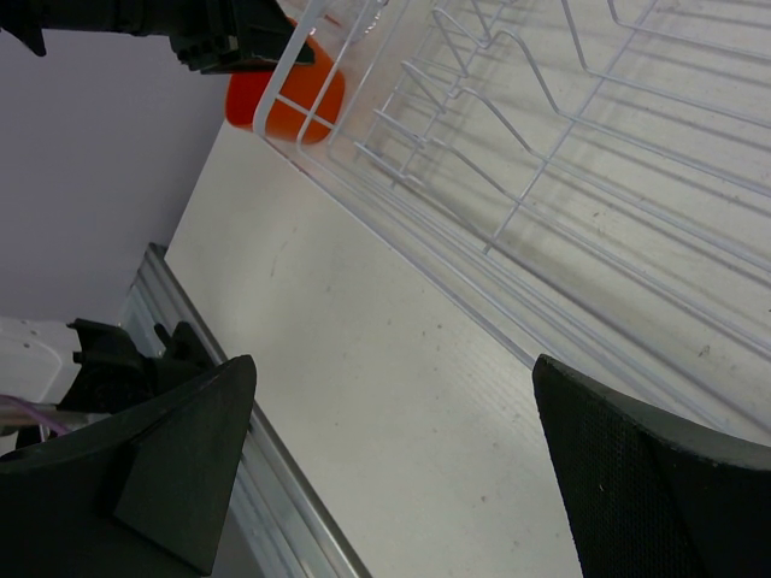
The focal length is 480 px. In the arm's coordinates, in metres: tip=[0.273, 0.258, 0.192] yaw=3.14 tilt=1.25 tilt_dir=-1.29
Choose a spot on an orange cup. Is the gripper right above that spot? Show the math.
Orange cup: at (306, 78)
Spot straight below the gripper: (588, 388)
Gap right in the picture ≈ -0.198 m
Gap up in the picture ≈ 0.284 m
Picture right, in the arm's axes = (cos(yaw), sin(yaw)) = (cos(3.14), sin(3.14)) = (-1.000, 0.002)
Picture up, in the arm's axes = (-sin(yaw), cos(yaw)) = (-0.002, -1.000)
Move = gap right * picture right + gap up * picture up = -0.198 * (-1.000, 0.002) + 0.284 * (-0.002, -1.000) = (0.197, -0.284) m
New position = tip + move = (0.273, 0.258) + (0.197, -0.284) = (0.470, -0.026) m
Distance to move = sqrt(0.197^2 + (-0.284)^2) = 0.346 m
Lined up (within 0.02 m)? 0.346 >= 0.02, so no
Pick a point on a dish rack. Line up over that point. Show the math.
Dish rack: at (560, 157)
Spot straight below the gripper: (588, 388)
Gap right in the picture ≈ 0.000 m
Gap up in the picture ≈ 0.153 m
Picture right, in the arm's axes = (cos(yaw), sin(yaw)) = (cos(3.14), sin(3.14)) = (-1.000, 0.002)
Picture up, in the arm's axes = (-sin(yaw), cos(yaw)) = (-0.002, -1.000)
Move = gap right * picture right + gap up * picture up = 0.000 * (-1.000, 0.002) + 0.153 * (-0.002, -1.000) = (0.000, -0.153) m
New position = tip + move = (0.273, 0.258) + (0.000, -0.153) = (0.273, 0.105) m
Distance to move = sqrt(0.000^2 + (-0.153)^2) = 0.153 m
Already lined up (within 0.02 m)? 0.153 >= 0.02, so no
